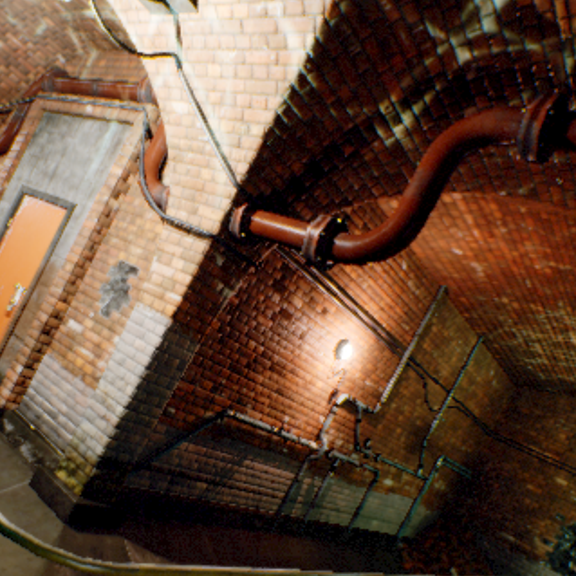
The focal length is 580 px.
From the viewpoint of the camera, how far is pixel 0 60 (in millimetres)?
7320

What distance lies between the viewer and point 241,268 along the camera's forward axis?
4968mm

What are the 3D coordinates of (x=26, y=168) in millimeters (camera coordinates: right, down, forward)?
(-3246, -1454, 6940)

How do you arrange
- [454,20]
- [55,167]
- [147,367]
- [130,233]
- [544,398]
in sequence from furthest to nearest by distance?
[544,398]
[55,167]
[130,233]
[147,367]
[454,20]

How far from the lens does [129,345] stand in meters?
4.71

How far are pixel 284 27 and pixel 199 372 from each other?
290 centimetres

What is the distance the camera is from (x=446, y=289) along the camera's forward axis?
28.7 feet

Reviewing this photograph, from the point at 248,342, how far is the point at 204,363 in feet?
1.90

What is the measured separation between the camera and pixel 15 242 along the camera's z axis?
6.51 meters

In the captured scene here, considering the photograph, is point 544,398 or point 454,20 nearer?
point 454,20

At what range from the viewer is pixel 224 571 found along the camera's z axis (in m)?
2.49

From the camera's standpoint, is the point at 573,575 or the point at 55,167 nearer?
the point at 55,167

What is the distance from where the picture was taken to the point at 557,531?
11.7m

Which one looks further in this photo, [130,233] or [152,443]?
[130,233]

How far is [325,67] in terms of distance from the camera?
13.4 ft

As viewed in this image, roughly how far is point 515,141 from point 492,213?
2.58m

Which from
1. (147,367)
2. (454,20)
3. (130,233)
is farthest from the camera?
(130,233)

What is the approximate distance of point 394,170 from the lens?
509 centimetres

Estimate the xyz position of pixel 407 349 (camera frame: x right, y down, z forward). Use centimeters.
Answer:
(160, 91, 842)

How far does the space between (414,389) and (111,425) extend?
229 inches

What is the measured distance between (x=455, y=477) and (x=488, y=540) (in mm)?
1405

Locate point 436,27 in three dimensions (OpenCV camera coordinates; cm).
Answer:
(84, -153, 394)

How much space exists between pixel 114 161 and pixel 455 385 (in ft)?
22.6
